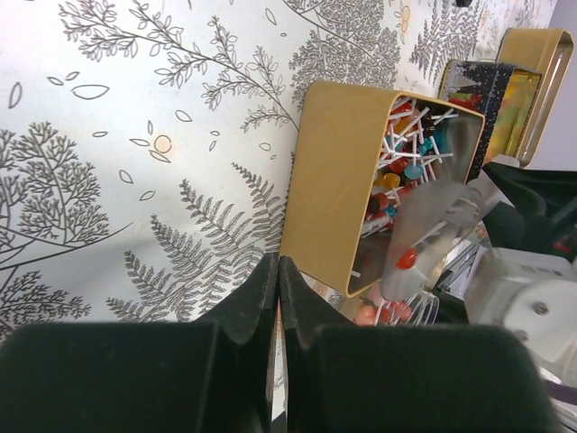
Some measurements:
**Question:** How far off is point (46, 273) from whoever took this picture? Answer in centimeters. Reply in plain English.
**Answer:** Point (46, 273) appears at a camera distance of 12.2 cm.

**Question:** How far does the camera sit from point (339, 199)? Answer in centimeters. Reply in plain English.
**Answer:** The picture puts point (339, 199) at a depth of 18.5 cm.

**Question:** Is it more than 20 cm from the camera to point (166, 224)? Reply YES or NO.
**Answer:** NO

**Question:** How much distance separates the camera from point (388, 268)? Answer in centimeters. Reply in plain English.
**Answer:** Relative to the camera, point (388, 268) sits at a depth of 23.0 cm.

